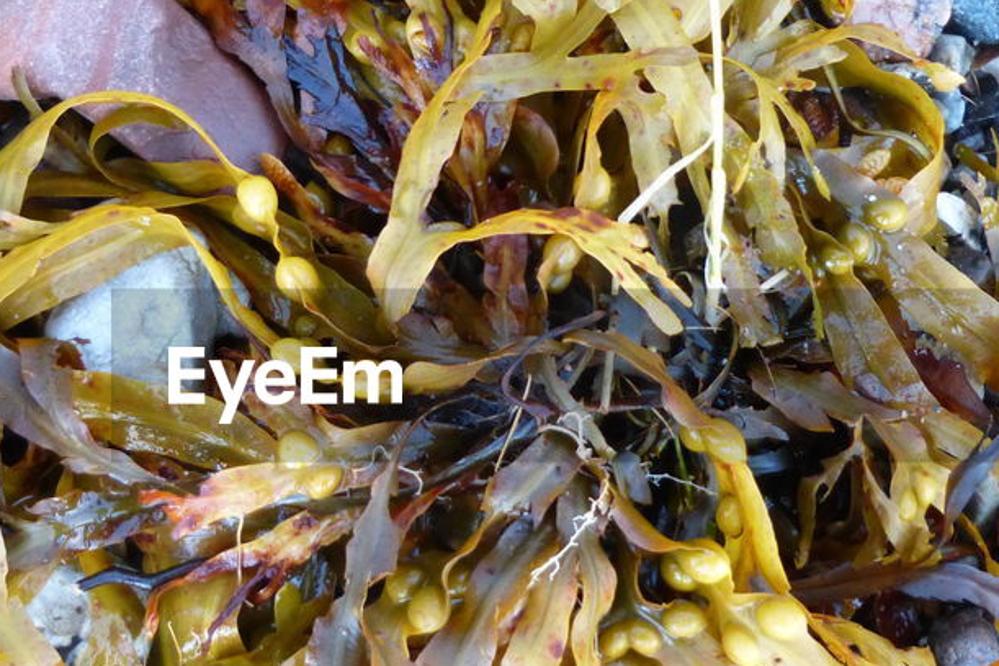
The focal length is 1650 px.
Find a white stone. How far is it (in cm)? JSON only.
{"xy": [141, 316], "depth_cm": 44.1}
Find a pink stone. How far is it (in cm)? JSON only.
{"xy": [120, 53], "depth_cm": 43.5}
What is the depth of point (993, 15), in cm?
50.7
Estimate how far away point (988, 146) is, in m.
0.502
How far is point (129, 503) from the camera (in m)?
0.425
